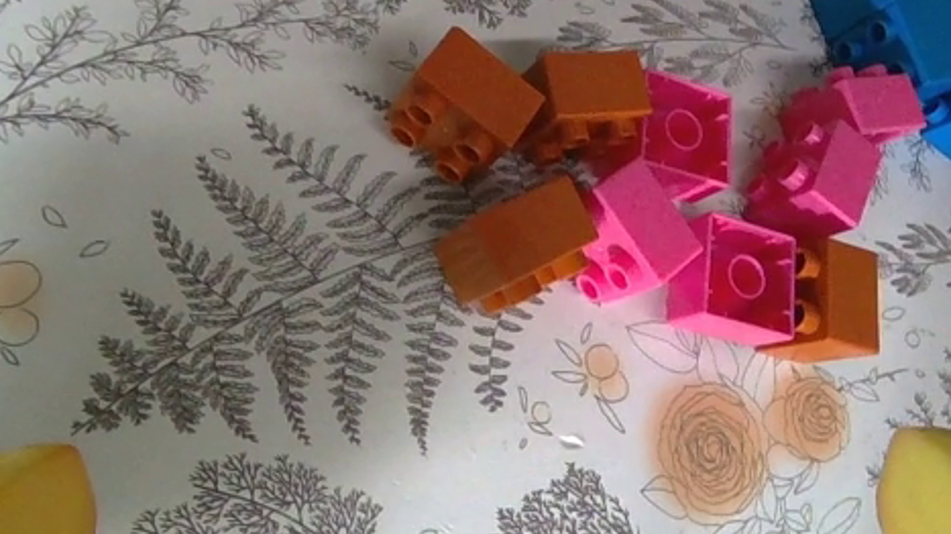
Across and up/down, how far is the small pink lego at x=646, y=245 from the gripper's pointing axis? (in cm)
Right: 4.5 centimetres, down: 3.4 centimetres.
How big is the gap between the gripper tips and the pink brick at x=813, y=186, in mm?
About 181 millimetres.
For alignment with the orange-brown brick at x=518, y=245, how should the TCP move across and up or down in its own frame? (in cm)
Right: 1.0 centimetres, down: 2.8 centimetres.
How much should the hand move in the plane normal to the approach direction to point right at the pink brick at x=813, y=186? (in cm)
Right: 10.2 centimetres, down: 3.2 centimetres.
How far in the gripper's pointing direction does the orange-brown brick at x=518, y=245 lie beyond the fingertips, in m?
About 0.102 metres.
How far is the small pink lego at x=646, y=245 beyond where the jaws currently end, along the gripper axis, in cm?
About 11.4 centimetres.
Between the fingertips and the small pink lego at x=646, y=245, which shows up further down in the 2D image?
The fingertips.
